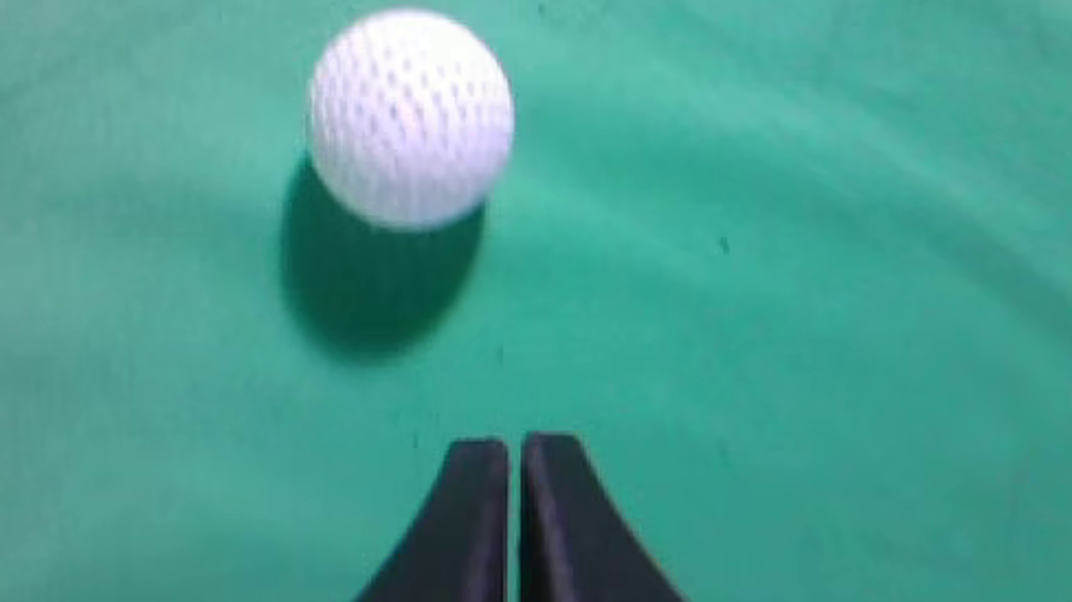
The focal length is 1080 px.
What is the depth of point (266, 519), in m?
0.215
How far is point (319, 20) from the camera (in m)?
0.229
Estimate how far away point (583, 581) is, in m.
0.087
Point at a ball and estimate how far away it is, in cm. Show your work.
Location: (407, 95)
Edge pixels: (410, 9), (410, 229)
Span in pixels = 229 - 9 = 220 px
Physical span ≈ 3.9 cm
Depth = focal length · physical span / span in pixels = 1080 · 3.9 / 220 = 19.1 cm
